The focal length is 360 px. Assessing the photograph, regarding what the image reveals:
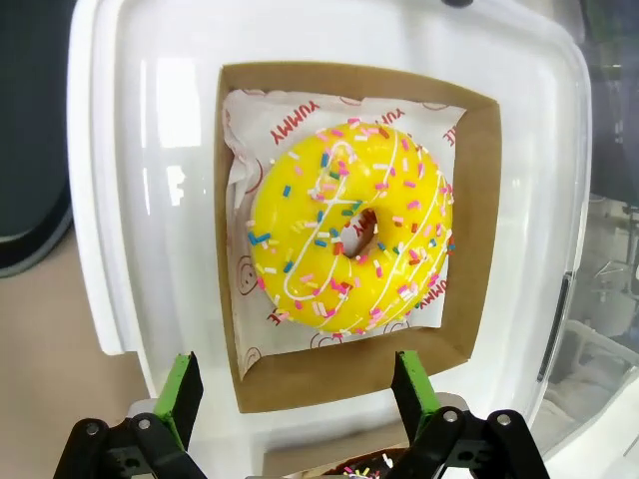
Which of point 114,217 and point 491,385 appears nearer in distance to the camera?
point 114,217

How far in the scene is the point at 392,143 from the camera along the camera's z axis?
13.3 cm

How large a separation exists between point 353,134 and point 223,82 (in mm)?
53

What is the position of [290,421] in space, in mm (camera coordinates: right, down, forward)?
(-18, 103, 195)

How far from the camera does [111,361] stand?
15.7 cm

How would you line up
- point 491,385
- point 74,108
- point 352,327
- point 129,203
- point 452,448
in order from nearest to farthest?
point 452,448 → point 74,108 → point 129,203 → point 352,327 → point 491,385

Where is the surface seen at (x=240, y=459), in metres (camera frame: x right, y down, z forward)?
(-0.049, 0.130, 0.191)

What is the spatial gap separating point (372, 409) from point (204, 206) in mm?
161

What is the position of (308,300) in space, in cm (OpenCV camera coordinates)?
(-0.5, 2.1, 14.1)

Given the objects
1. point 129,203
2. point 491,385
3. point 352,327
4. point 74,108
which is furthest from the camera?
point 491,385

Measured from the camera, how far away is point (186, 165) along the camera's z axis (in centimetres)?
14.2

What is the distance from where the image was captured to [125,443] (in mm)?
79

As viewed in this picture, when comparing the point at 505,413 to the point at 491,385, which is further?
the point at 491,385

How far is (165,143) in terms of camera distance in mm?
135

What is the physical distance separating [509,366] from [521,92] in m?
0.210

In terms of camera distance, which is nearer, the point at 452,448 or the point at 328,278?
the point at 452,448

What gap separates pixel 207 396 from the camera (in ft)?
0.568

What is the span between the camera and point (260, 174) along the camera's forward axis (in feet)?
0.486

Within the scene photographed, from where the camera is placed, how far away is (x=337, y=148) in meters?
0.128

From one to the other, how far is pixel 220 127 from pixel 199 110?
0.023 metres

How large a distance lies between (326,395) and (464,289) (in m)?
0.093

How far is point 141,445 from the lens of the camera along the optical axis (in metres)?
0.075

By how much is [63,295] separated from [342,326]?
134mm
